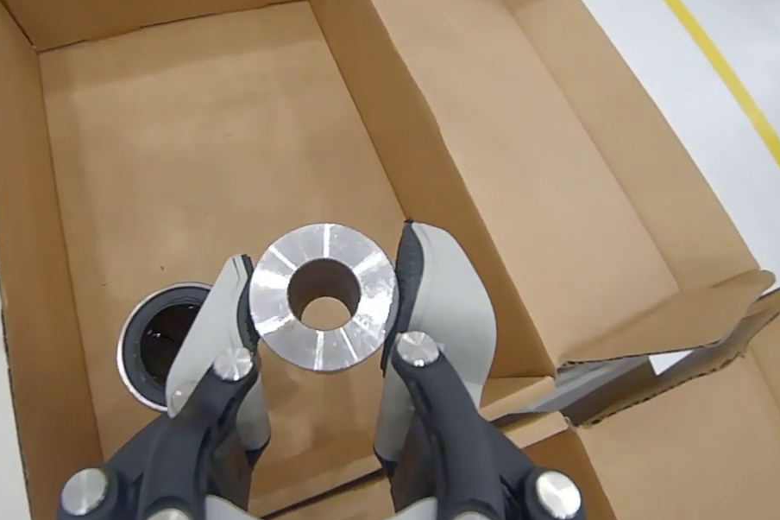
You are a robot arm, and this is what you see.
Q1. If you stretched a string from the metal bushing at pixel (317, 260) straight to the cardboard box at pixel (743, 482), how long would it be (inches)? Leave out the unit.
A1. 11

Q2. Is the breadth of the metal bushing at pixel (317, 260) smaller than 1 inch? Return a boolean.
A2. False

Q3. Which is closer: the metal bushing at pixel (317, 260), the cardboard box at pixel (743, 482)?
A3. metal bushing

